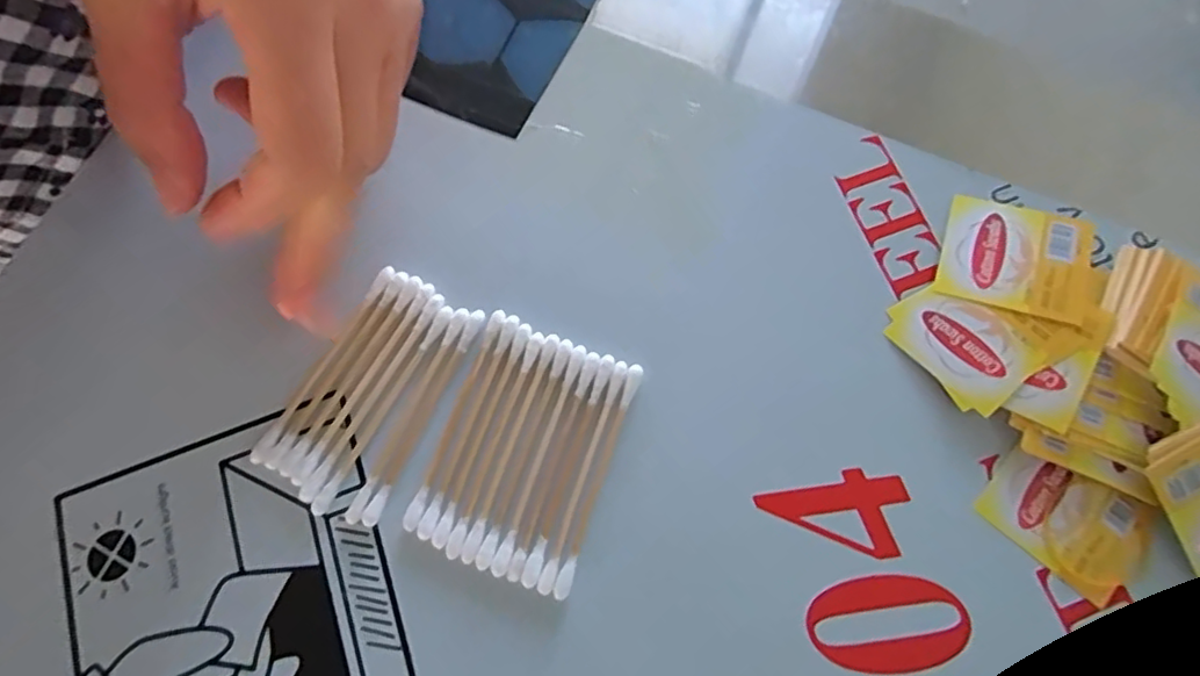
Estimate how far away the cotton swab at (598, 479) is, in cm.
19.5
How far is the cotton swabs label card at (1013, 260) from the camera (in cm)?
21.4
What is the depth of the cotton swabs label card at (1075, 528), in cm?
19.5
